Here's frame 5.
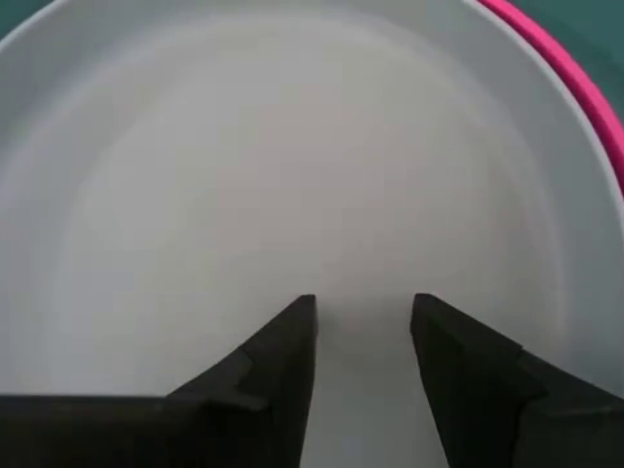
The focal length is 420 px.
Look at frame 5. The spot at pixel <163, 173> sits 13.9 centimetres from the camera.
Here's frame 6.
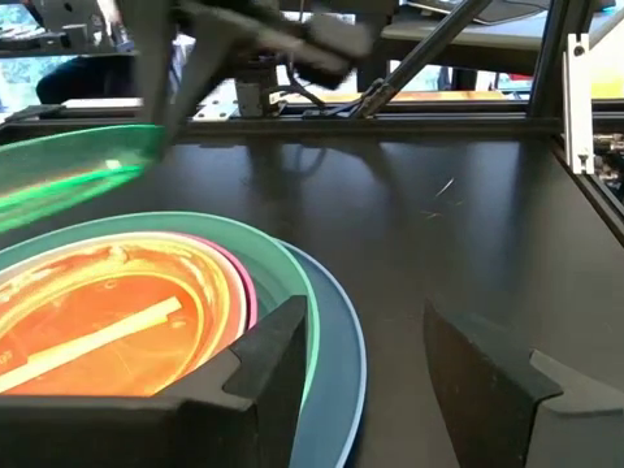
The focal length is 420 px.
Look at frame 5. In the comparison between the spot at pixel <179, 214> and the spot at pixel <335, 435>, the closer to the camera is the spot at pixel <335, 435>.
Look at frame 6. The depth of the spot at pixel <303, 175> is 44.6 centimetres.
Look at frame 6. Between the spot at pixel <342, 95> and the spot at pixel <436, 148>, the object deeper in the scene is the spot at pixel <342, 95>.
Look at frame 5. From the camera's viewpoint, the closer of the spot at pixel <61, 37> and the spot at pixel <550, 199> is the spot at pixel <550, 199>.
